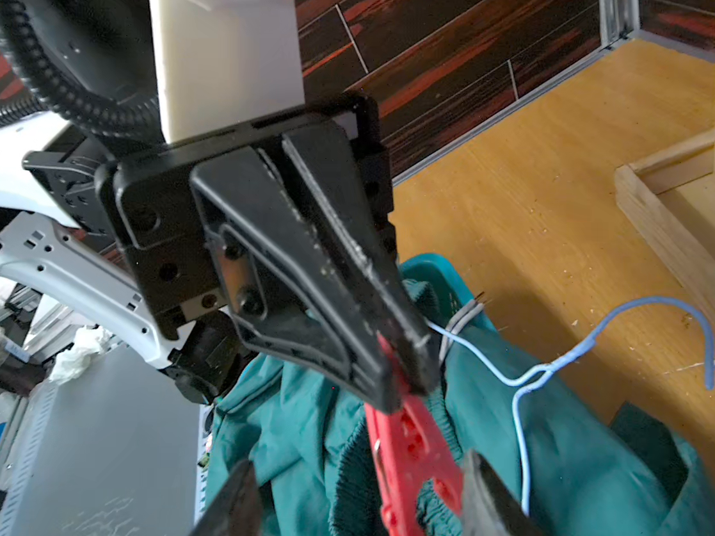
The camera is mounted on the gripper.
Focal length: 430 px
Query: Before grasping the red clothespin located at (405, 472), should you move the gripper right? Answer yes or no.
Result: yes
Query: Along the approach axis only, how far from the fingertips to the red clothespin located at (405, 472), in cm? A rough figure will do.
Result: Approximately 1 cm.
